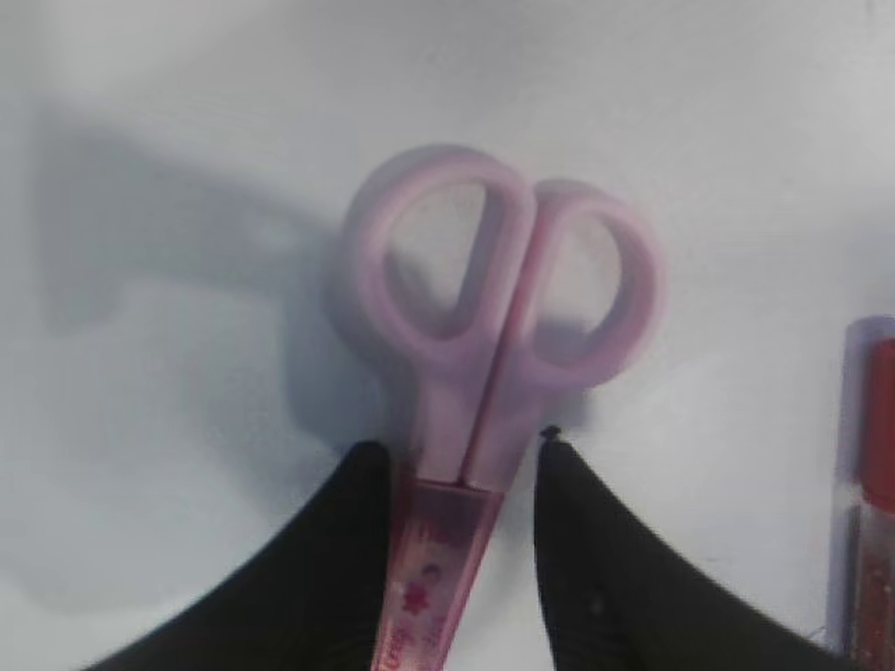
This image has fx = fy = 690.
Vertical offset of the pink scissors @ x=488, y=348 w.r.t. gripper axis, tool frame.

1.0 inches up.

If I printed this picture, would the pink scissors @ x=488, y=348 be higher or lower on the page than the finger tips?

Higher.

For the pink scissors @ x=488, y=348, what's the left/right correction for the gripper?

0.2 inches right.

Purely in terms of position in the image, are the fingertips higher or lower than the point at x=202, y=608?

Higher.

